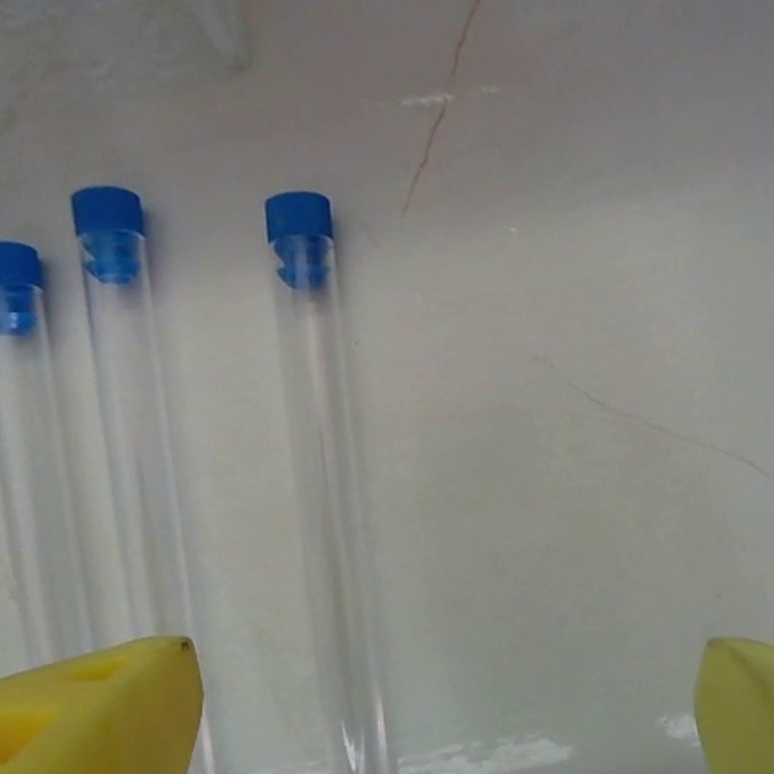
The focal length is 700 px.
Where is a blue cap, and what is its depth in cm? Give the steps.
Position in the image: (102, 208)
Edges: (73, 209), (142, 211)
Apparent span = √((142 − 73)² + (211 − 209)²) = 69 px
True span ≈ 1.5 cm
Depth = focal length × true span ÷ apparent span = 700 × 1.5 ÷ 69 = 15.2 cm
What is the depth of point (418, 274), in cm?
17.1
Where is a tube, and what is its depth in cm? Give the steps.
Position in the image: (299, 217)
Edges: (301, 526), (365, 519)
Apparent span = √((365 − 301)² + (526 − 519)²) = 64 px
True span ≈ 1.6 cm
Depth = focal length × true span ÷ apparent span = 700 × 1.6 ÷ 64 = 17.5 cm
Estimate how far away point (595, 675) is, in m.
0.17
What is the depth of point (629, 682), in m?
0.17
